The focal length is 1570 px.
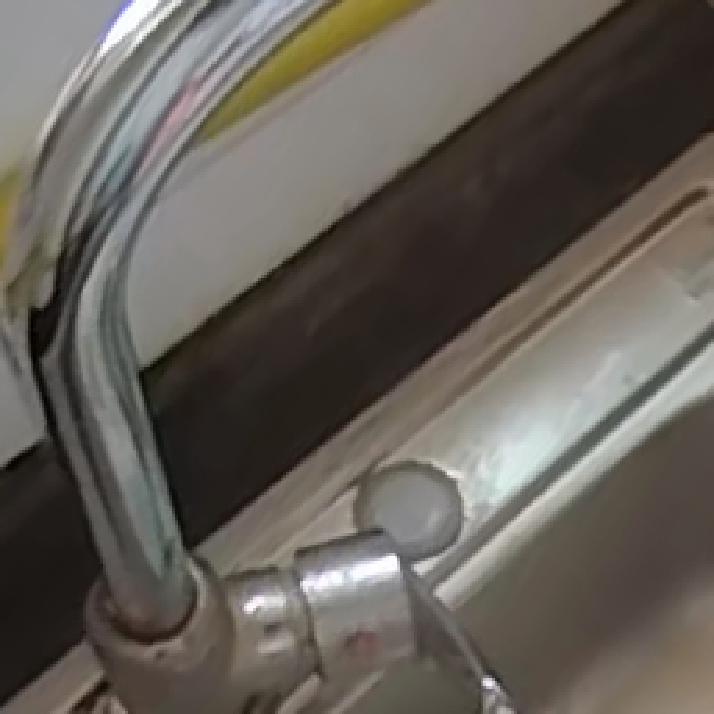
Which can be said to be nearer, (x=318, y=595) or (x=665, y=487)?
(x=318, y=595)

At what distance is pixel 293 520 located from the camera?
57.9 centimetres

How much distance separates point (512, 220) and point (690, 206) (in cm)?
7.7

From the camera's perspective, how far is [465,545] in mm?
577

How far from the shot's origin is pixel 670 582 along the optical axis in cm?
70.5

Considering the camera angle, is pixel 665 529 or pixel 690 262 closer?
pixel 690 262

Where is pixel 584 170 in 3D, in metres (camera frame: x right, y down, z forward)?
(0.092, -0.075, 0.633)

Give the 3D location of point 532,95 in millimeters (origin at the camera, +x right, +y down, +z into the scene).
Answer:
(68, -101, 611)

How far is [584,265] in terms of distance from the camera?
0.633 metres

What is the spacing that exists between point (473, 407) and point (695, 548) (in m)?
0.159

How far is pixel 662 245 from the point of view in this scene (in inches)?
25.02

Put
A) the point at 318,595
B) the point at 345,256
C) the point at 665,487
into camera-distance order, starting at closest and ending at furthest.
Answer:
the point at 318,595 → the point at 345,256 → the point at 665,487

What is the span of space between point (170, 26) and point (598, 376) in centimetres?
33.3

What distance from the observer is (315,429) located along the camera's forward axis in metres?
0.600

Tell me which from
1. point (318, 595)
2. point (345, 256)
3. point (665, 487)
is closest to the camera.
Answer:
point (318, 595)

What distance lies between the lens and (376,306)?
607 mm

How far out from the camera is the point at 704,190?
2.121 feet

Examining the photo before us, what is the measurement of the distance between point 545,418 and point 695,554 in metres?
0.143

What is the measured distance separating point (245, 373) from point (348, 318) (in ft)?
0.166

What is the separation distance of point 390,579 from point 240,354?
12.2cm

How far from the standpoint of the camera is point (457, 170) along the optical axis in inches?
23.99

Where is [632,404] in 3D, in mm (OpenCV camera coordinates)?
(107, 18, 606)

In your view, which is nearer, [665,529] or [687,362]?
[687,362]
